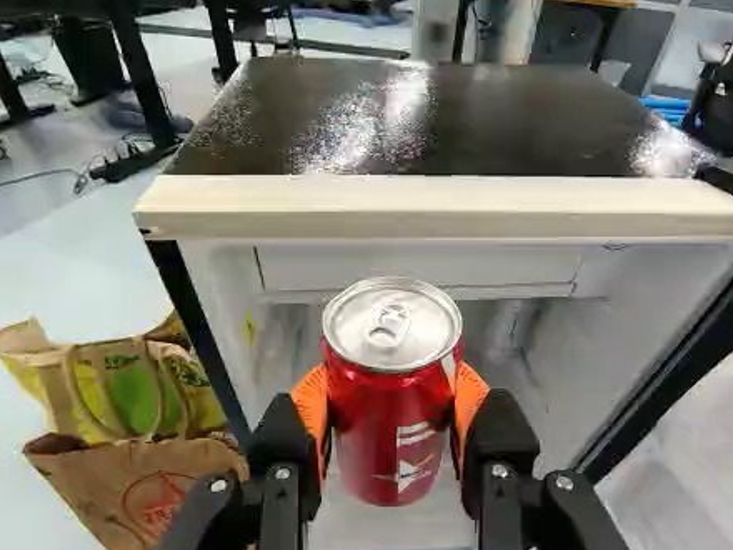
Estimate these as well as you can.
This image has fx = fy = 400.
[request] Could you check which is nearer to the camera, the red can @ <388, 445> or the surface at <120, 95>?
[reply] the red can @ <388, 445>
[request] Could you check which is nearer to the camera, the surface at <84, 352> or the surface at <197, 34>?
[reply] the surface at <84, 352>
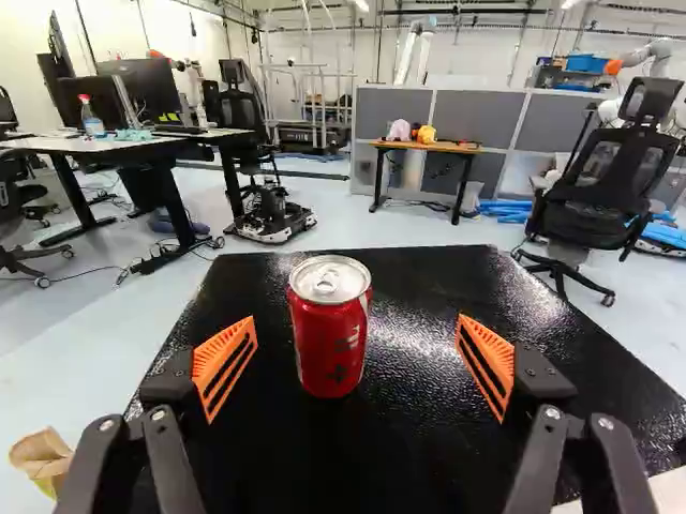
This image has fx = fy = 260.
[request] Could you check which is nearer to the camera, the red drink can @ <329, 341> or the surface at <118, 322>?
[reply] the red drink can @ <329, 341>
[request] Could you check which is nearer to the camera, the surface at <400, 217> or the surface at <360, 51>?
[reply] the surface at <400, 217>
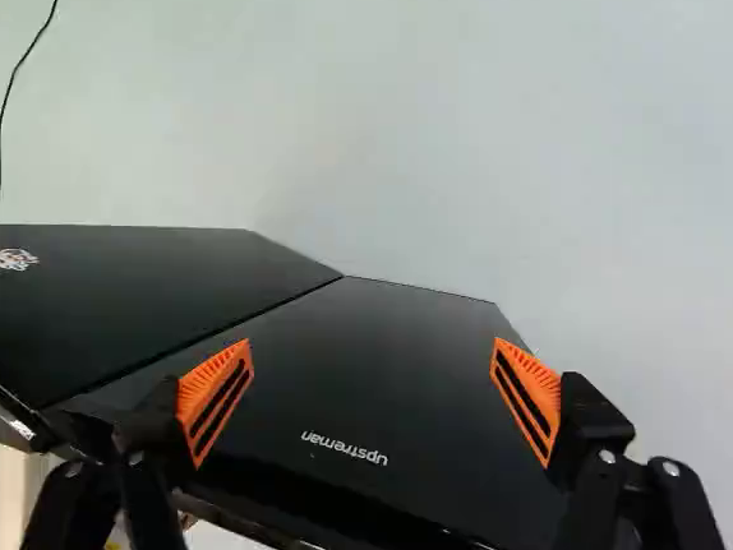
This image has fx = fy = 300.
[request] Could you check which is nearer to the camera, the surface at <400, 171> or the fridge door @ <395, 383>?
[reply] the fridge door @ <395, 383>
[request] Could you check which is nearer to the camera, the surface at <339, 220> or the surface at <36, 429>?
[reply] the surface at <36, 429>
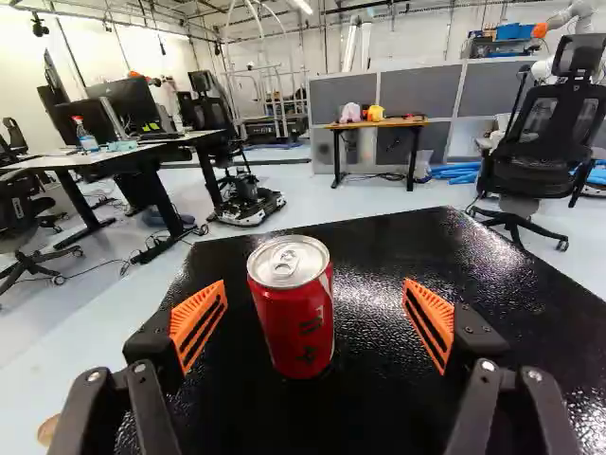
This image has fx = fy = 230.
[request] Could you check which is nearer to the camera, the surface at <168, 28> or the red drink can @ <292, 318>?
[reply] the red drink can @ <292, 318>
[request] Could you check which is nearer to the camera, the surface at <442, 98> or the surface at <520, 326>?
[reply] the surface at <520, 326>
